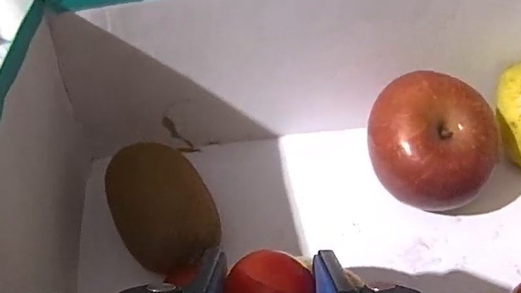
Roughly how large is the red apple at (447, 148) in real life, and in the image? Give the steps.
Real size ~ 6.5 cm
Edges: (370, 110), (492, 171)
Size in pixels = sqrt((492 - 370)**2 + (171 - 110)**2) = 136 px
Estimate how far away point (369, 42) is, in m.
0.25
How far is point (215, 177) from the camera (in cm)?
27.4
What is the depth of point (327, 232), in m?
0.25
